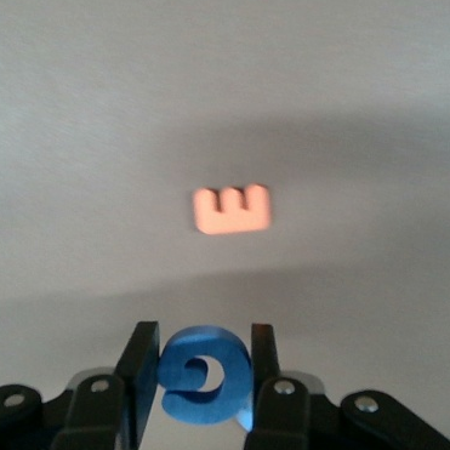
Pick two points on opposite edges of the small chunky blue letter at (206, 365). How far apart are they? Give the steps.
Real span ≈ 3.2 cm
Endpoints: (202, 424), (209, 325)
Span in pixels = √((209 − 202)² + (424 − 325)²) = 99 px
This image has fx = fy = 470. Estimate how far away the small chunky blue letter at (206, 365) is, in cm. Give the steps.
Depth = focal length × real span ÷ span in pixels = 470 × 3.2 ÷ 99 = 15.2 cm
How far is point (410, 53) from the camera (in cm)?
21.9
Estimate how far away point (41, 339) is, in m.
0.225
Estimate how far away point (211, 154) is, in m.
0.219
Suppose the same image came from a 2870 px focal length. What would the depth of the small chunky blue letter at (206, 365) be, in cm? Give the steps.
Depth = focal length × real span ÷ span in pixels = 2870 × 3.2 ÷ 99 = 92.8 cm
